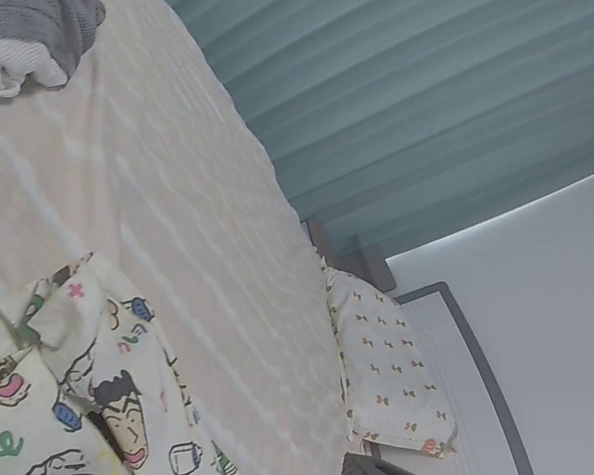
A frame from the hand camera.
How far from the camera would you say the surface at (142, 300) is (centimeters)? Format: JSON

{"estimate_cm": 23.8}

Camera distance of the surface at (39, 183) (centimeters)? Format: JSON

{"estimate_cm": 21.0}

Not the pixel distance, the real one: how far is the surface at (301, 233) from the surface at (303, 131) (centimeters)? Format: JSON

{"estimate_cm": 50.0}

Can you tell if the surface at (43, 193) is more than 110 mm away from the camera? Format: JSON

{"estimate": true}

